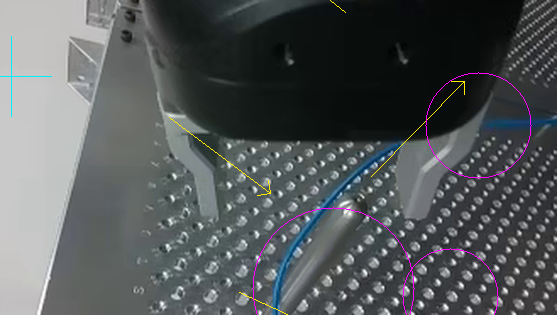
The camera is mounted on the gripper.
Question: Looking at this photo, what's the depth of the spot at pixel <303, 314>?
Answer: 32.7cm

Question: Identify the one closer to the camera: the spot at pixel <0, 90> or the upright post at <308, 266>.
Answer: the upright post at <308, 266>

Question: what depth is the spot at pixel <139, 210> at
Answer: 33.9cm

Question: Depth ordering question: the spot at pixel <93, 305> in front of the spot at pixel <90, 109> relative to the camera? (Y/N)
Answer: Y

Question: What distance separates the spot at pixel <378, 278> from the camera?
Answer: 36.6cm

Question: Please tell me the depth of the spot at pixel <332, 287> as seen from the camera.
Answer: 34.8cm

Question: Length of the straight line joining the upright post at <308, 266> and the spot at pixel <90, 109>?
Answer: 24.7cm

